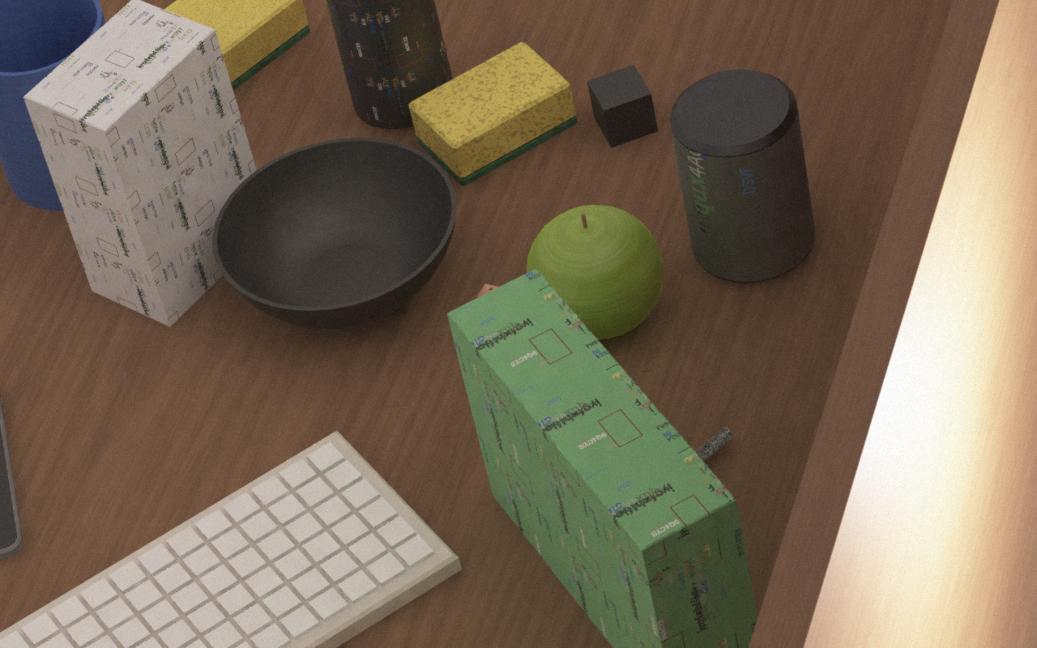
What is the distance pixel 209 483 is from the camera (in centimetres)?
196.9

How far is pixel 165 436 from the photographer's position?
200.2cm

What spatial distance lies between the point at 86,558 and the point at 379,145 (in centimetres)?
32.3

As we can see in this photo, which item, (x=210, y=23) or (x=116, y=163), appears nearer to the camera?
(x=116, y=163)

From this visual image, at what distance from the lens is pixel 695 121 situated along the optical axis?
1955 mm

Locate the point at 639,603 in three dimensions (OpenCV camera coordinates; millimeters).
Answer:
(62, 143, 1734)

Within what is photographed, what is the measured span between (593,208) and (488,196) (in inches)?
5.59

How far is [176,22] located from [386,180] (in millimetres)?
169

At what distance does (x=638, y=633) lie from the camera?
1764 mm

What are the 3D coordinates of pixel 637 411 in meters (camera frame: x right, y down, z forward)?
(0.061, 0.045, 1.747)

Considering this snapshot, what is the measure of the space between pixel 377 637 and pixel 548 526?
11.7cm

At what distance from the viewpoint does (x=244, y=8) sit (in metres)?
2.219

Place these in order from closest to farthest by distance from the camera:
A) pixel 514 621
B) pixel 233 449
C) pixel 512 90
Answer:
pixel 514 621 < pixel 233 449 < pixel 512 90

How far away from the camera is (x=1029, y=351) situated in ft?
5.347

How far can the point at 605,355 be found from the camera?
1779 millimetres

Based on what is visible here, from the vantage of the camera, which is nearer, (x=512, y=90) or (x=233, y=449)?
(x=233, y=449)

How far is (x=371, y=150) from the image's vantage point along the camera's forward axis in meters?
2.083

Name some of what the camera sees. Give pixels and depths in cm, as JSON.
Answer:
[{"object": "bowl", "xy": [336, 232], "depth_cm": 209.4}, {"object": "can", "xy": [743, 175], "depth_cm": 194.6}]
